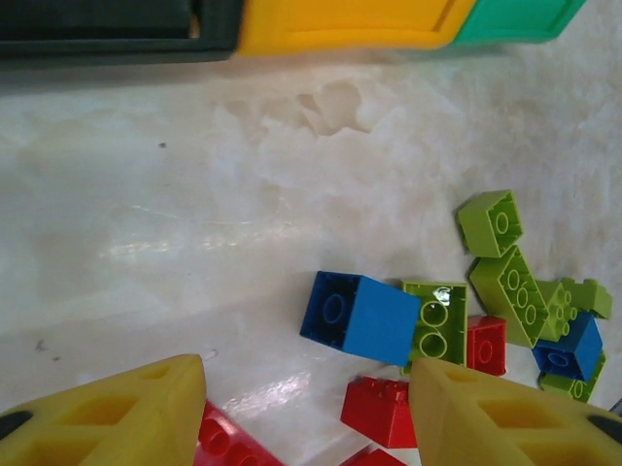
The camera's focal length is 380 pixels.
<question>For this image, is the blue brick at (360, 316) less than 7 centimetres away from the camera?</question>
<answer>no</answer>
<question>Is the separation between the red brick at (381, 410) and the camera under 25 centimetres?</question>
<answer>yes</answer>
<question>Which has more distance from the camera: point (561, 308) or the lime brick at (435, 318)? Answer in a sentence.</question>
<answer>That would be point (561, 308).</answer>
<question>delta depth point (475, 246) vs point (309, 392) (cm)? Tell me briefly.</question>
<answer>5.7 centimetres more distance.</answer>
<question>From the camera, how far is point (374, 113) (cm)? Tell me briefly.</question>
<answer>Roughly 20.5 centimetres.</answer>
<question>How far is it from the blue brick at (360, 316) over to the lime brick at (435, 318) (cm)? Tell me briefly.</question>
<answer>About 6.0 centimetres, straight-line.</answer>
